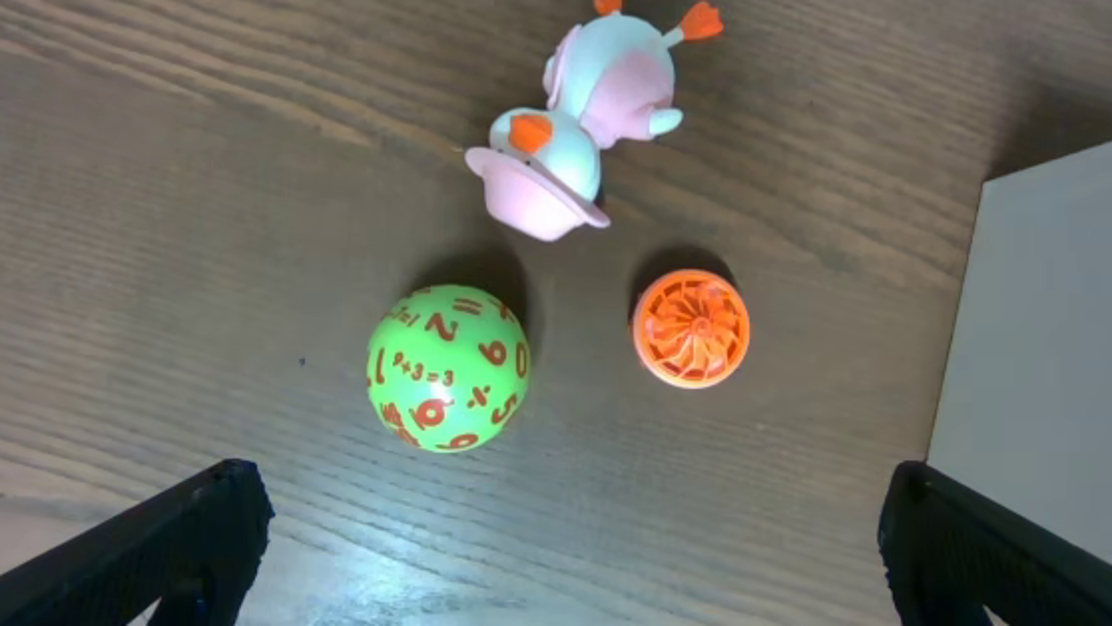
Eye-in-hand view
**Question:** The spot occupied by the box at column 1039, row 437 is where the pink duck toy at column 608, row 68 needs to end up; what move in the camera's left/right, up/down and forward/back directions gets it there? Use centimetres. Use signs: + is right and up and forward.
**Answer:** 16.8, -14.9, -1.6

**Question:** The green numbered ball at column 449, row 355 doesn't move. Which direction in the frame, up or down, does the pink duck toy at column 608, row 68 have to travel to reach it?
**Answer:** down

**Question:** From the viewpoint of the camera, is the green numbered ball at column 449, row 355 to the right or left of the box at column 1039, row 437?
**Answer:** left

**Question:** From this view, does the green numbered ball at column 449, row 355 appear wider than 14 cm? Reply YES or NO.
**Answer:** NO

